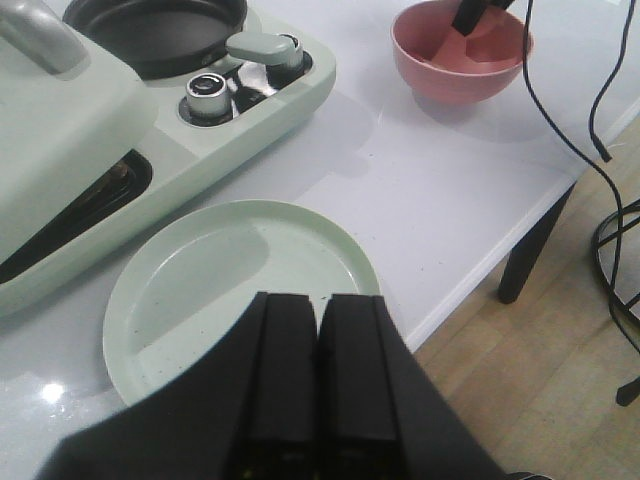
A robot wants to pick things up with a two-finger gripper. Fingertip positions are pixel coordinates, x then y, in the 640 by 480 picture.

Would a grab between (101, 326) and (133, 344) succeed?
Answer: No

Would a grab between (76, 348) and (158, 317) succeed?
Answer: Yes

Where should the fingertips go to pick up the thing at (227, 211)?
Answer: [[221, 194], [237, 242]]

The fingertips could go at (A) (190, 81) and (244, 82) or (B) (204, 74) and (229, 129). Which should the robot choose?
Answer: B

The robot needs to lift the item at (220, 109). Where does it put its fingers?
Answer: [[175, 108], [244, 97]]

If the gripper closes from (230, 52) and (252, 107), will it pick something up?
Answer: No

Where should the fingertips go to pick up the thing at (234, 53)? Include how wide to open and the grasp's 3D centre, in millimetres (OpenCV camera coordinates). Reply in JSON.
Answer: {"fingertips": [[220, 57], [307, 80]], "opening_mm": 82, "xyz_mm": [-48, -124, 410]}

